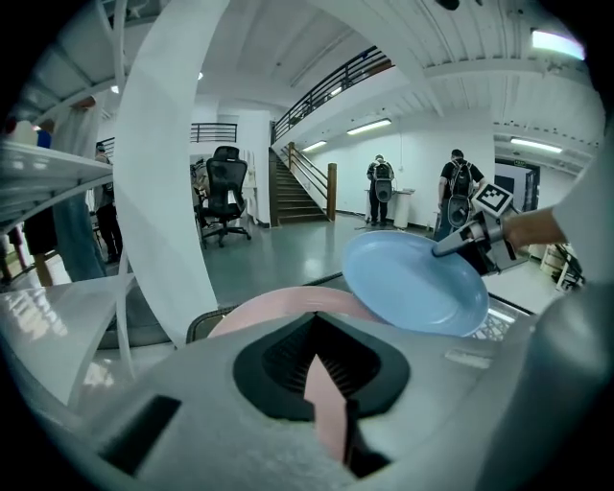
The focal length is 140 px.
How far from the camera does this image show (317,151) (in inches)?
167.69

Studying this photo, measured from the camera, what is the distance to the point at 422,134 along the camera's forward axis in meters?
2.053

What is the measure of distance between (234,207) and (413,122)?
3686 mm

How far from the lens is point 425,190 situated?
2375mm

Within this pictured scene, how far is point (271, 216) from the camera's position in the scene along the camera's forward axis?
2.387 m

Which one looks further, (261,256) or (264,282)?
(261,256)

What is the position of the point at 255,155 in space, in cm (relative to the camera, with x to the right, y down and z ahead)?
(-94.8, -148.8, 218.1)

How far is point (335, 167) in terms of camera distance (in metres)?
2.756

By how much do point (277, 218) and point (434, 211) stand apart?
3.041 m

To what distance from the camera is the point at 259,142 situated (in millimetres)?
2073

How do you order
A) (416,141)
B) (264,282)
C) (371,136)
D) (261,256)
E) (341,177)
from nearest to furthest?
(264,282) → (261,256) → (416,141) → (371,136) → (341,177)

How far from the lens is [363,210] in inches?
143.01

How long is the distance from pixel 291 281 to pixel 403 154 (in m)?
3.362

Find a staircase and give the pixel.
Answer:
(301,182)

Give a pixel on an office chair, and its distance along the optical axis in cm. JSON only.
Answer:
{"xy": [225, 191], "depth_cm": 148.6}

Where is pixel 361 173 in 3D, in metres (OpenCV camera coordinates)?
(1.281, -1.773, 3.387)

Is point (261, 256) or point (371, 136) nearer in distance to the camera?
point (261, 256)

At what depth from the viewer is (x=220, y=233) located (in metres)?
1.659

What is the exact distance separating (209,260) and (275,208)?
1513mm
